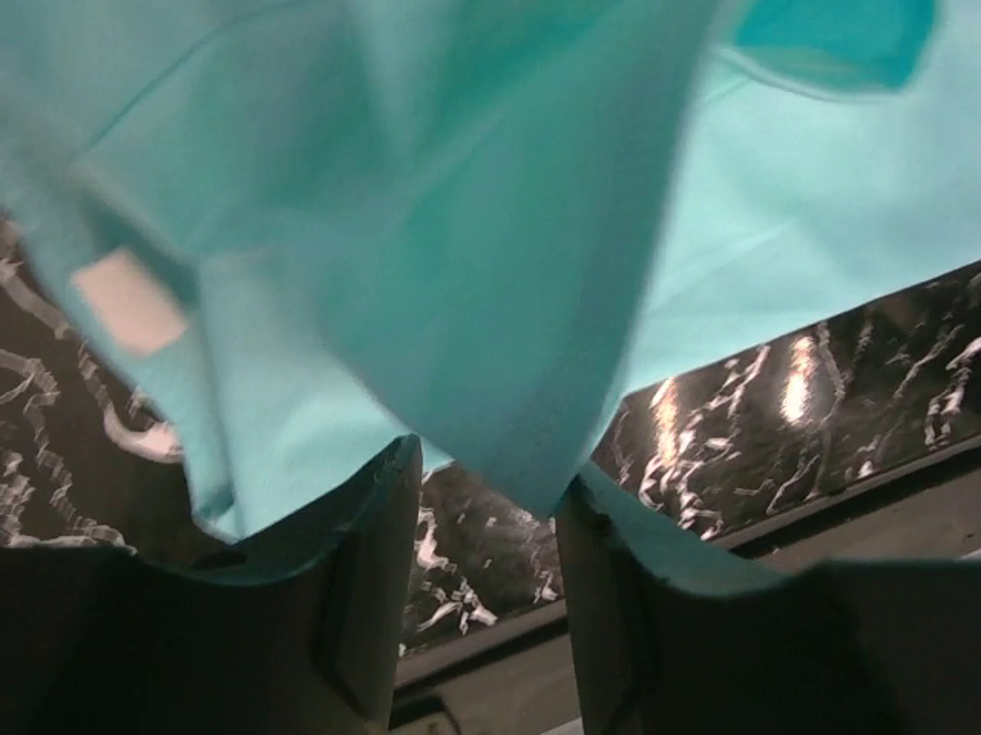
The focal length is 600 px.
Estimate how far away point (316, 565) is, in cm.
6.7
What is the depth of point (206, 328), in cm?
15.8
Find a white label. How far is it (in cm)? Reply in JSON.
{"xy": [131, 302], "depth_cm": 14.0}
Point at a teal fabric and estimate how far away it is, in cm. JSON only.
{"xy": [396, 205], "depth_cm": 15.4}
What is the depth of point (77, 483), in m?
0.185
